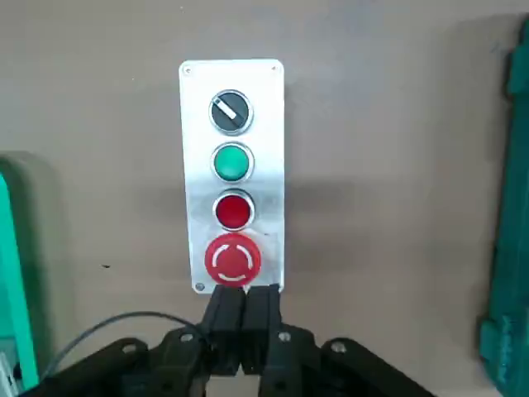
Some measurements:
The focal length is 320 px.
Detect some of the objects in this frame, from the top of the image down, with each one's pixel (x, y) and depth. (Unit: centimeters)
1. metal push button panel: [232, 112], 20.3 cm
2. teal plastic case: [15, 329], 30.2 cm

